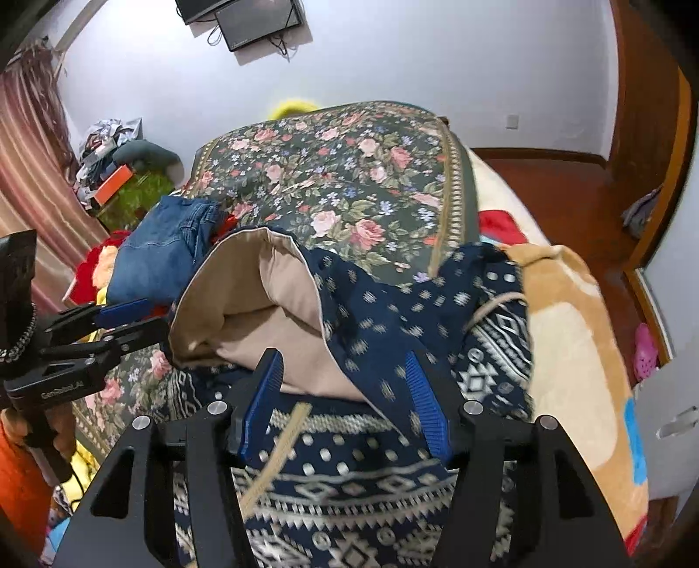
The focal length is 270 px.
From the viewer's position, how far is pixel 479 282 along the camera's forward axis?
0.219 metres

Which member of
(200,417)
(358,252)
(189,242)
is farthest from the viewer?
(189,242)

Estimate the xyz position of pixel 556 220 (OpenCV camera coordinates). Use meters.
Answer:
(0.989, -0.321, 0.929)

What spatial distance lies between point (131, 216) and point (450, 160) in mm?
1690

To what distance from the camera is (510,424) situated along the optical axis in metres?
0.065

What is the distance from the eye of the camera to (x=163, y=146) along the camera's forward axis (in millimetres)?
1324

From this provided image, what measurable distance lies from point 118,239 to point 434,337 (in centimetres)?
86.9

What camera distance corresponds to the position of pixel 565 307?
0.221 m

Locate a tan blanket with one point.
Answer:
(577, 332)

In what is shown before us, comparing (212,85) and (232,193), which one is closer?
(232,193)

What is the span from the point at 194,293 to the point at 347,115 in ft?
2.117

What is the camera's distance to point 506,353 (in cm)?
19.5

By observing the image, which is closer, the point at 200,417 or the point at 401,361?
the point at 200,417

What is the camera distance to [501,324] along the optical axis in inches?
8.33

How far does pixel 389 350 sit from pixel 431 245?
21.0cm

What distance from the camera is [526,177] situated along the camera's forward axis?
1145 millimetres

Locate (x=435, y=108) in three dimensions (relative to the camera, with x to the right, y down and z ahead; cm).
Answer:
(49.8, -96.9, 115.0)

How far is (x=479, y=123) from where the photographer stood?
3.849 ft
